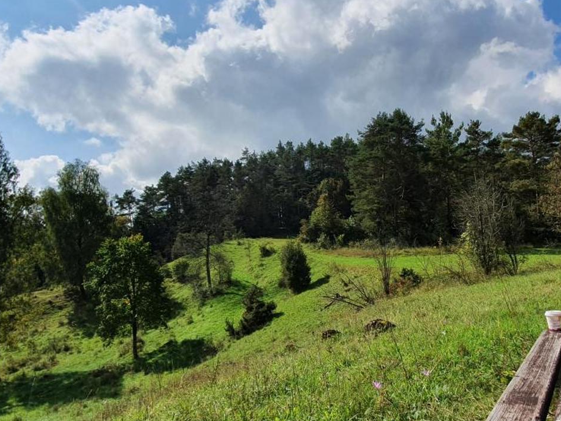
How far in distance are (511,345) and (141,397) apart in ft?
29.6

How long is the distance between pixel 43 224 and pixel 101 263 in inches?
800

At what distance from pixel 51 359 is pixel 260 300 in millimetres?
15692

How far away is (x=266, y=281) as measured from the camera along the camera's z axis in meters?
34.5

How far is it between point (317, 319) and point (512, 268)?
8.39 meters

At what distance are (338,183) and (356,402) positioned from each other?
196ft

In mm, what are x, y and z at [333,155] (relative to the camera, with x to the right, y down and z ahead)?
(9462, -8810, 76655)

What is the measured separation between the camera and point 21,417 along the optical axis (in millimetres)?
23239

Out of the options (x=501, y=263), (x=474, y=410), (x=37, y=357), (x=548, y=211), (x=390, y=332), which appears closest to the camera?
(x=474, y=410)

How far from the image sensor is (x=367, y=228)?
47.6m

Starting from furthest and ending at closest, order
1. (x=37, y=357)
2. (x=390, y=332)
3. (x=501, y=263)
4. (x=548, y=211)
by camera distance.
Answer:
(x=37, y=357) → (x=548, y=211) → (x=501, y=263) → (x=390, y=332)

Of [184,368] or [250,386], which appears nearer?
[250,386]

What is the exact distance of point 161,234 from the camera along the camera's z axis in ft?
232

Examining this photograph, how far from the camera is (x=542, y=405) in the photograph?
79.2 inches

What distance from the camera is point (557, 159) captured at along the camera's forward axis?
1058 inches

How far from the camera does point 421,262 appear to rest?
23689 millimetres

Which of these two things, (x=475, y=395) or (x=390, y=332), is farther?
(x=390, y=332)

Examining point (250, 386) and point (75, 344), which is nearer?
point (250, 386)

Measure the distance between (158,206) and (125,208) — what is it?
5.18 metres

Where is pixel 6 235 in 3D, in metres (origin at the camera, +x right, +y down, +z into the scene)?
(-17.58, 1.81, 32.46)

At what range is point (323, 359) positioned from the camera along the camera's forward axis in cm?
642

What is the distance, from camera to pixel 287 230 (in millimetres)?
70644

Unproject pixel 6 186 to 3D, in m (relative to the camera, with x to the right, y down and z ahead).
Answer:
(-18.03, -1.45, 33.51)
